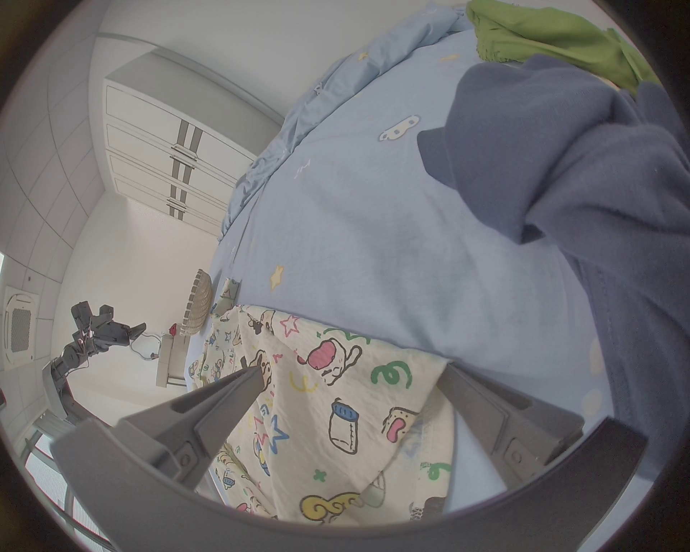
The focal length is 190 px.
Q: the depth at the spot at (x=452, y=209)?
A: 4.0 inches.
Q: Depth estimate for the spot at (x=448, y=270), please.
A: 3.6 inches.
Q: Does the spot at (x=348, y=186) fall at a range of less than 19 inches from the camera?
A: Yep.
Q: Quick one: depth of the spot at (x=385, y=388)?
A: 3.5 inches.
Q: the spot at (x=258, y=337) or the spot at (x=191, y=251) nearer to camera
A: The spot at (x=258, y=337).
